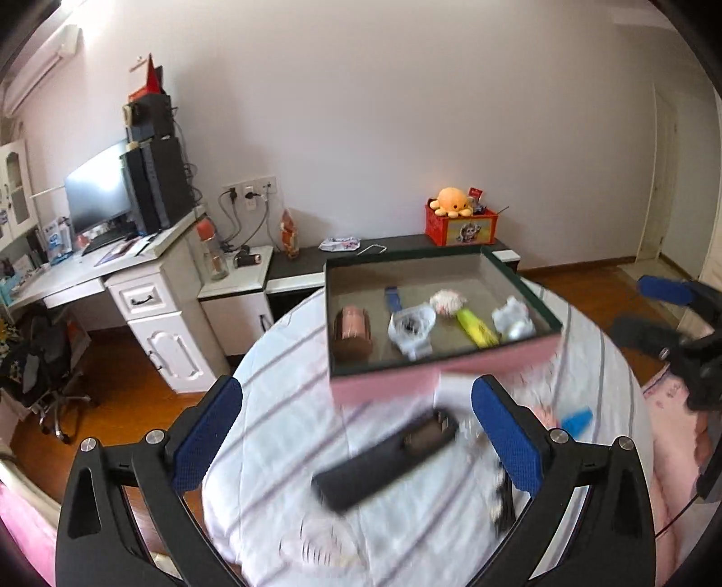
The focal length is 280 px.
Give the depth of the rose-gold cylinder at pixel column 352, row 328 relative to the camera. Approx. 31.3 centimetres.
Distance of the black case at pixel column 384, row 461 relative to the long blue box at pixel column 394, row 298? Approx. 23.6 centimetres.
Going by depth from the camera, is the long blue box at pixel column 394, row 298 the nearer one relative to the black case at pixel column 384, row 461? No.
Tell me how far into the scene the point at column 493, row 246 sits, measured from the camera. Approx. 125.5 centimetres.
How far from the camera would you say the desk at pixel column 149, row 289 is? Approx. 79.0 centimetres.
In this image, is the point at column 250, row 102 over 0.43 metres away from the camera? Yes.
